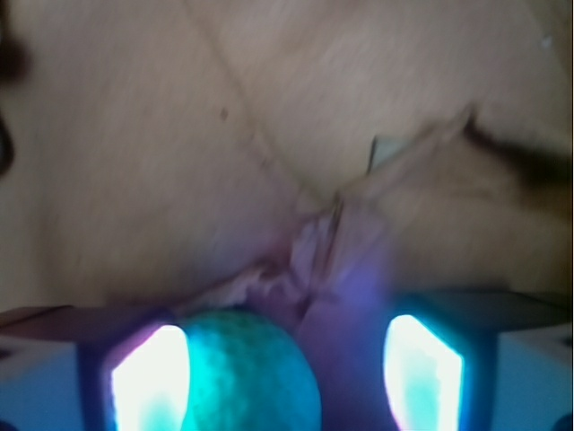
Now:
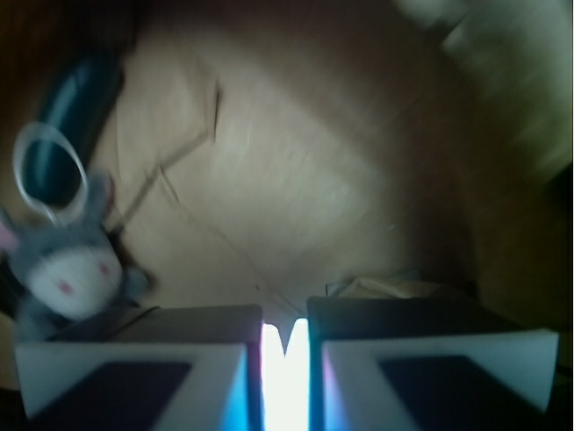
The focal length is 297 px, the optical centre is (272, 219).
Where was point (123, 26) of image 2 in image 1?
out of view
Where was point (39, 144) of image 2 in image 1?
out of view
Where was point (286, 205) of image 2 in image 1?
out of view
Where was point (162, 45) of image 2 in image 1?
out of view
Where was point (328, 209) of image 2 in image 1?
out of view
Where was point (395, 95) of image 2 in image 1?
out of view
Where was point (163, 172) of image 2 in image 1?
out of view
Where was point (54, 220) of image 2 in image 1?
out of view
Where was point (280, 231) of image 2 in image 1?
out of view
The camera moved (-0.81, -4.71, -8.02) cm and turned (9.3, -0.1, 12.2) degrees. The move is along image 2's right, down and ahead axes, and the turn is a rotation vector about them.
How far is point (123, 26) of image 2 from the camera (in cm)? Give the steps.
In image 1: out of view, so can't triangulate
Depth ≈ 12.8 cm
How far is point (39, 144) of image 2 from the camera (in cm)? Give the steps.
In image 1: out of view, so can't triangulate
Depth ≈ 11.8 cm
